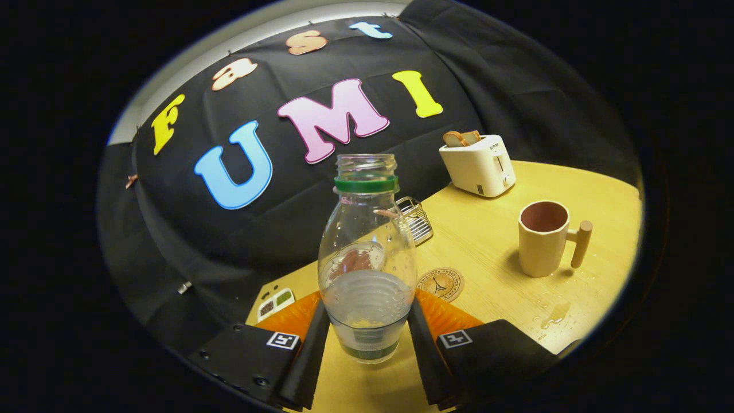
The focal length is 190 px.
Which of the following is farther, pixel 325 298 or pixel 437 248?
pixel 437 248

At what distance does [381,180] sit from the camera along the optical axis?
3.36 inches

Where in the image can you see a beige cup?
(543,238)

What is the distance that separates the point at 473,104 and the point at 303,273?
1.249 m

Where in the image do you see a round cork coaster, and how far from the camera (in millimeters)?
[440,284], 276 millimeters

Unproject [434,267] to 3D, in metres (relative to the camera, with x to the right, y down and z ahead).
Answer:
(0.119, 0.116, 0.330)

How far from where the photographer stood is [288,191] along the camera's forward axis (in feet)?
1.929

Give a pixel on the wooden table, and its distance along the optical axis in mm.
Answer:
[493,252], 278 mm

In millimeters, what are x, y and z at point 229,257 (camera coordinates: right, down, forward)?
(-582, 204, 583)

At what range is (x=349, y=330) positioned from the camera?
0.096m

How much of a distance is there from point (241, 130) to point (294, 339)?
745 millimetres

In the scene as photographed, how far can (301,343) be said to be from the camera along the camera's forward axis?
0.214 ft

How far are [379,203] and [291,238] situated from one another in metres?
0.622

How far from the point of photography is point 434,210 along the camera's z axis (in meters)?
0.551

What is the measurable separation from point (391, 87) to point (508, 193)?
0.645m

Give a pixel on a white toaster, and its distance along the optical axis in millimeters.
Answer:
(479, 164), 393 millimeters

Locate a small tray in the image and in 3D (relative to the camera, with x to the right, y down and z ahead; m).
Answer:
(275, 303), at (-0.265, 0.280, 0.412)

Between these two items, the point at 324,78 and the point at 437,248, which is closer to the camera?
the point at 437,248

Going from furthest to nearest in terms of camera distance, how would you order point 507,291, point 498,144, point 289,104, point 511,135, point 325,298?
1. point 511,135
2. point 289,104
3. point 498,144
4. point 507,291
5. point 325,298

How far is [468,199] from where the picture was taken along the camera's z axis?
19.99 inches

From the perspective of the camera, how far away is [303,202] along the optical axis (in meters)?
0.609

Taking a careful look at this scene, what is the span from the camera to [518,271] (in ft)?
0.682

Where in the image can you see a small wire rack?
(416,221)
